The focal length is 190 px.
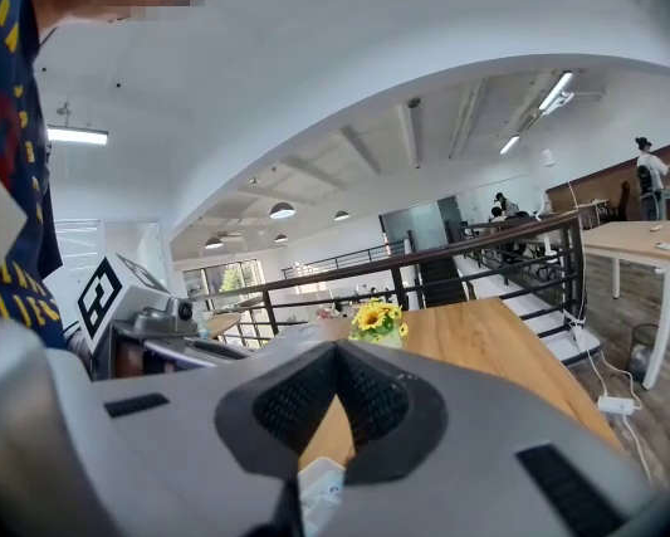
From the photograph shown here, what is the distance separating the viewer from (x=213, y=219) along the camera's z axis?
5.205 metres

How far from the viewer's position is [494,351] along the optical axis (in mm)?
415

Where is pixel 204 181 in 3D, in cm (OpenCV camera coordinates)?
(-167.7, -107.0, 198.0)

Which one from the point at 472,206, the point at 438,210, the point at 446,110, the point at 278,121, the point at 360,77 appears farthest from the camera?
the point at 438,210

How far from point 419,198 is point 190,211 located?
238.63 inches

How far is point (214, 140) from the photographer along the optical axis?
1.789m

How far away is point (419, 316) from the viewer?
0.803 meters

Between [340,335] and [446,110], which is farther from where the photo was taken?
[446,110]

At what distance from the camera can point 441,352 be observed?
510 millimetres

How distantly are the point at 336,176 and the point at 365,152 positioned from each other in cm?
126.5

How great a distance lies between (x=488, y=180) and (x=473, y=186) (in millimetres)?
569

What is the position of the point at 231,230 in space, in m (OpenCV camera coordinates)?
(-3.363, -1.177, 5.645)

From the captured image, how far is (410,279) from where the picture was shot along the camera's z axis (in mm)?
4991

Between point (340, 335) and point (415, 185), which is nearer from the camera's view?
point (340, 335)

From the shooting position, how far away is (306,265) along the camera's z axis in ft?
23.069

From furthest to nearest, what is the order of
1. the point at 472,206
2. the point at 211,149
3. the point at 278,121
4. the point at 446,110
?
1. the point at 472,206
2. the point at 446,110
3. the point at 211,149
4. the point at 278,121

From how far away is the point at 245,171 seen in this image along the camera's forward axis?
5.419 feet

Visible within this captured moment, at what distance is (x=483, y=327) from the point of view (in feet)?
1.775

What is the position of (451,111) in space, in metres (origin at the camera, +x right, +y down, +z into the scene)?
(2.588, -3.363, 2.927)

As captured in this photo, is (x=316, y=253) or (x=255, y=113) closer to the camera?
(x=255, y=113)

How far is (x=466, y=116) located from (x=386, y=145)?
2138 millimetres

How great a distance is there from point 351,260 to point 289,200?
2925 mm

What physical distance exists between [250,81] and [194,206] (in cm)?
174.4
